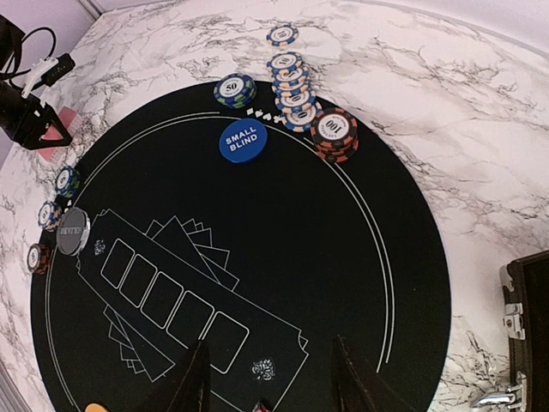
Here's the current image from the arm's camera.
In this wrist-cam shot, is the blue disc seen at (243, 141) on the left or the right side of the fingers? left
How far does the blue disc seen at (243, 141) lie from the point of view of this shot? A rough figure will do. about 28 cm
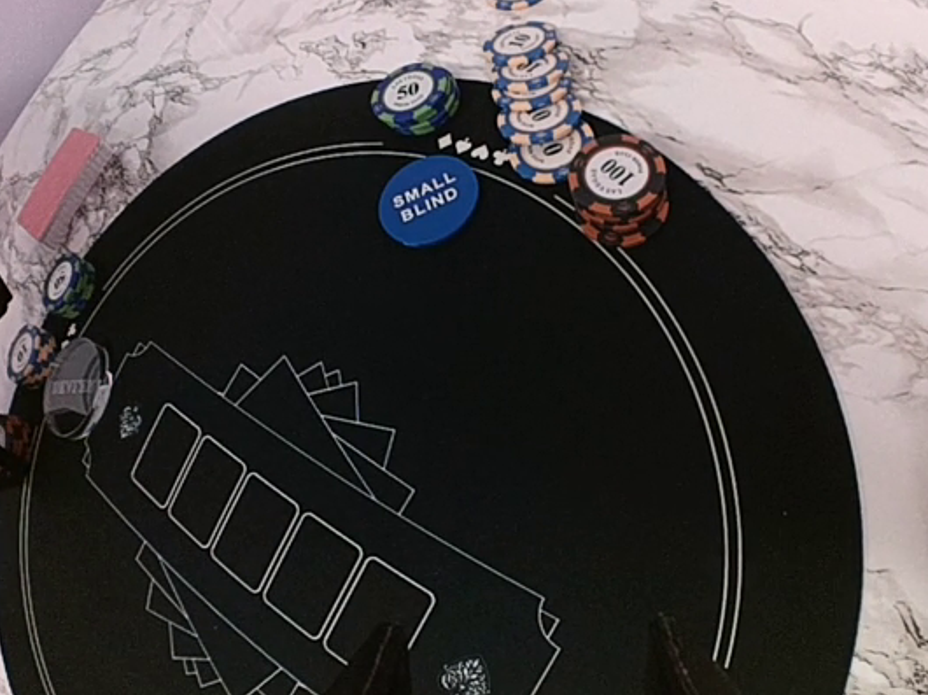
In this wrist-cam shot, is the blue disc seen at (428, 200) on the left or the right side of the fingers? left
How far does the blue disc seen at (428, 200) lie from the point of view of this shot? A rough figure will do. about 27 cm
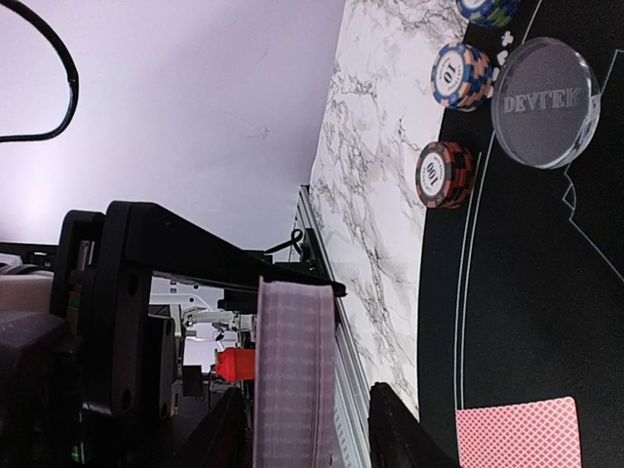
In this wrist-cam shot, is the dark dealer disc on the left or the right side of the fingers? right
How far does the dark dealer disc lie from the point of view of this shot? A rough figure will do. about 11 cm
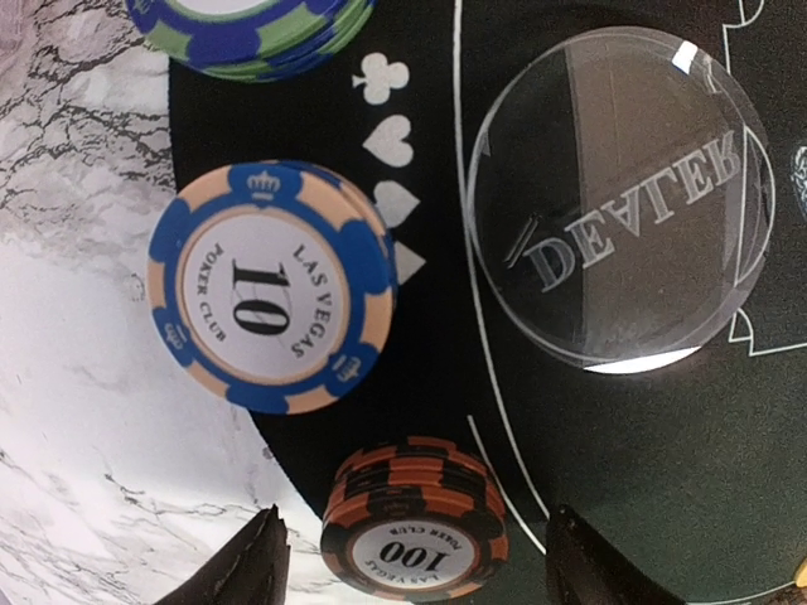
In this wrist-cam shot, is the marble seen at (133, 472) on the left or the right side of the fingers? left
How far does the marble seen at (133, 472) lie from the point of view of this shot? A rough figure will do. about 10 cm
